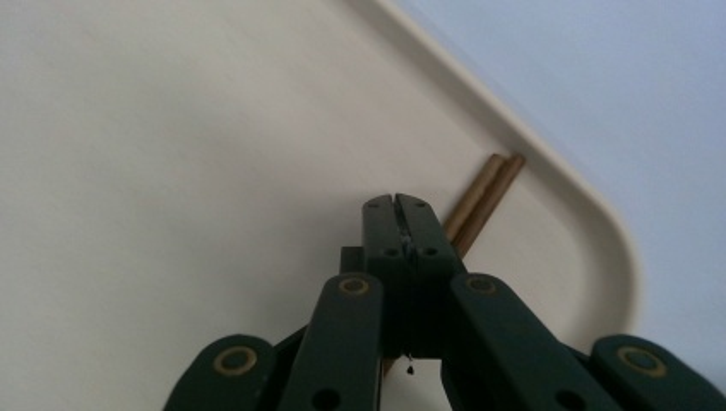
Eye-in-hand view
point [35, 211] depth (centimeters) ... 11.1
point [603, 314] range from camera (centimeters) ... 11.1
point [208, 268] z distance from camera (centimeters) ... 11.2
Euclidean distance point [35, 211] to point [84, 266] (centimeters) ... 2.2
